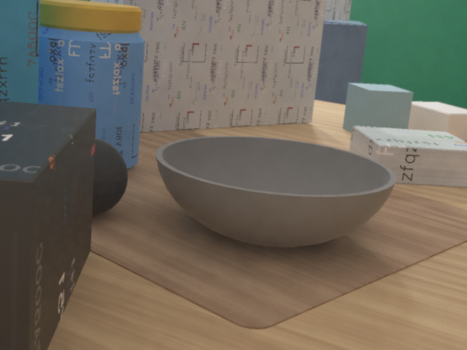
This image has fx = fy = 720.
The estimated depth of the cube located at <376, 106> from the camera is 63.9 cm.
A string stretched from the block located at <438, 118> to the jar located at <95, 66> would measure 37.7 cm.
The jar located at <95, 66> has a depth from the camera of 41.0 cm.
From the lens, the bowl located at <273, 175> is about 41.4 cm away.
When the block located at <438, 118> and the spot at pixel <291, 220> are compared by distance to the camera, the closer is the spot at pixel <291, 220>.
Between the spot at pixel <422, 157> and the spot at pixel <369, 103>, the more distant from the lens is the spot at pixel <369, 103>.
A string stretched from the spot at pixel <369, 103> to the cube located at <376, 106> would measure 0.8 cm.
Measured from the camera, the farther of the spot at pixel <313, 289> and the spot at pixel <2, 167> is the spot at pixel <313, 289>.
